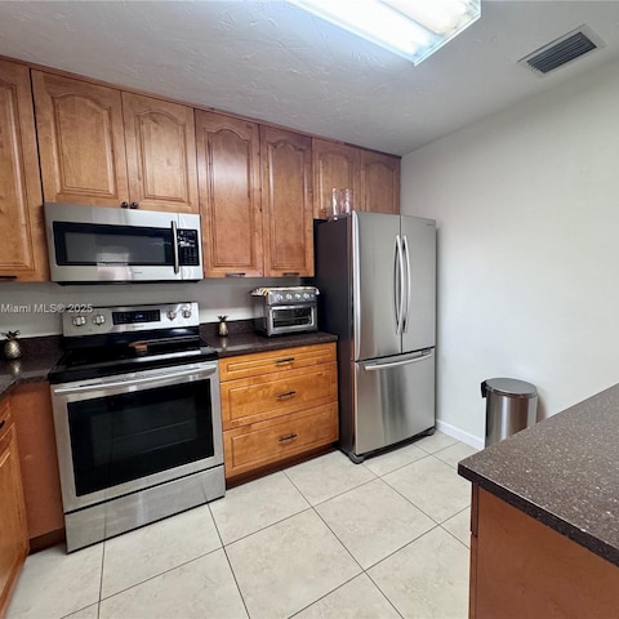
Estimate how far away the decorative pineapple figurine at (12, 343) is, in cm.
185.4
